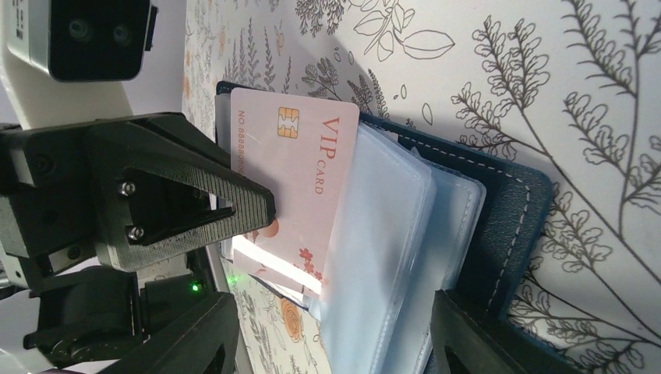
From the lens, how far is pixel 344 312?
122 mm

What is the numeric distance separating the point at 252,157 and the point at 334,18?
0.07 meters

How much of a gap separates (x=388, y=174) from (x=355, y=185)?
22 mm

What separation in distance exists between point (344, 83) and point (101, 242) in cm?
13.1

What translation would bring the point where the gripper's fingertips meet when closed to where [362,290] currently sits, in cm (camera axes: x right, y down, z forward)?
(0.8, -0.1, 1.5)

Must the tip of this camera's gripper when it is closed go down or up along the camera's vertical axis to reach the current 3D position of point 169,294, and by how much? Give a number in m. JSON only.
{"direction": "down", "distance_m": 0.080}

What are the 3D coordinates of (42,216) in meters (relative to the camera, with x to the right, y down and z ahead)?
(-0.117, 0.011, 0.134)

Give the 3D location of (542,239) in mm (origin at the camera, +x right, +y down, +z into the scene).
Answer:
(48, 11, 76)

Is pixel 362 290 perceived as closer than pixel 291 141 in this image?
Yes

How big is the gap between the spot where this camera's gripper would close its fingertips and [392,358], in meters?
0.03

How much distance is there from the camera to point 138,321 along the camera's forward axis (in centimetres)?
33.6

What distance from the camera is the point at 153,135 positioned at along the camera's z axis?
0.14 metres

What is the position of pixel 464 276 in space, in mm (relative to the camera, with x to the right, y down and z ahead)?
(35, 23, 89)

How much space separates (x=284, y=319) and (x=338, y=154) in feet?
0.45

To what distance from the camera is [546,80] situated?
0.07 meters

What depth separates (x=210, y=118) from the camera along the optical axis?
0.34 meters

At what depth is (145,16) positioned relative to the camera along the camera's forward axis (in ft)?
0.49

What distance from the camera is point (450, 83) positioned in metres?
0.09

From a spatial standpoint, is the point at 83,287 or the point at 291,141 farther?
the point at 83,287

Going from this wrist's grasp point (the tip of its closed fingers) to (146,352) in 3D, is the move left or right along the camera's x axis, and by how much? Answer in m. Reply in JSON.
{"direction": "left", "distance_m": 0.036}

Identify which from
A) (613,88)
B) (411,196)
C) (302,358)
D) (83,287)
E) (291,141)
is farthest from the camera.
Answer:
(83,287)

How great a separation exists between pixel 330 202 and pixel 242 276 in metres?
0.19

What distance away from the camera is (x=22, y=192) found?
12.6 centimetres

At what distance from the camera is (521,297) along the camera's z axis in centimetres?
8.2

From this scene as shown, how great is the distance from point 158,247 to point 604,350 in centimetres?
15.7

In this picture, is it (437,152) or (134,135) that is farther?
(134,135)

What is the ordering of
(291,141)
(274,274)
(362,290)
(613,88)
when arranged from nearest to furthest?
(613,88), (362,290), (291,141), (274,274)
